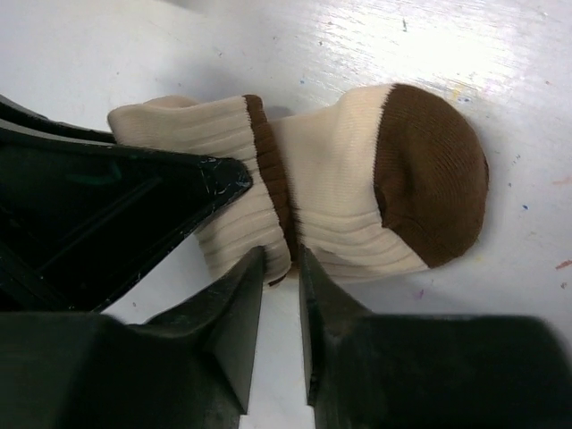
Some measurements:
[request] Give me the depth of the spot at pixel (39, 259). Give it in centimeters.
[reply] 11 cm.
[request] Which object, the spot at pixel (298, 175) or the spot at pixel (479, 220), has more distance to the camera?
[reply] The spot at pixel (298, 175).
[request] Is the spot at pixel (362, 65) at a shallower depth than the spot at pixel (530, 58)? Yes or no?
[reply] No.
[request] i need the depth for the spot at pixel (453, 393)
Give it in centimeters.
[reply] 3 cm.
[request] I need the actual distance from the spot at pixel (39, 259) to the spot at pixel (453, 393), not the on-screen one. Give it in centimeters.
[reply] 12 cm.
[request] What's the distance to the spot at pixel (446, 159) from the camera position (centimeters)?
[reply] 11 cm.
